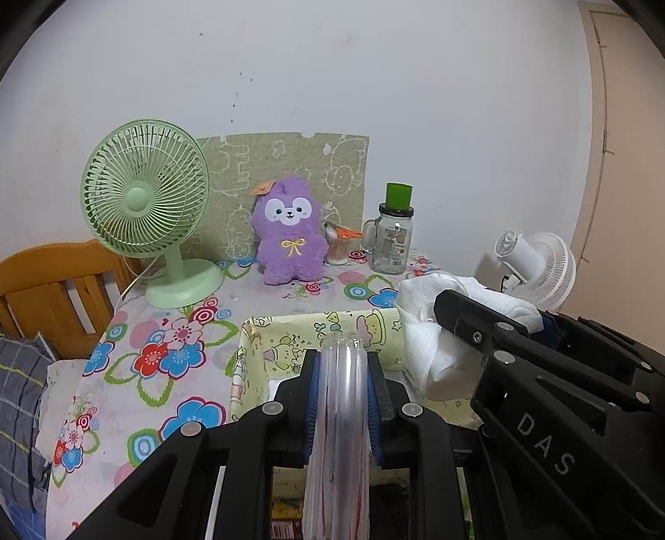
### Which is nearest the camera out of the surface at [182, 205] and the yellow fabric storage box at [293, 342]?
the yellow fabric storage box at [293, 342]

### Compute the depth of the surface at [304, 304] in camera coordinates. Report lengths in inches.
17.7 in

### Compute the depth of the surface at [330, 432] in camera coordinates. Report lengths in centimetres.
8.0 cm

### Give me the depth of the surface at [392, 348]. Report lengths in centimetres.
29.0 cm

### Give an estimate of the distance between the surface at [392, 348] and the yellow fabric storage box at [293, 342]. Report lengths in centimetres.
11.3 cm

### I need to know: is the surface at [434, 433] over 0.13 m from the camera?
nope

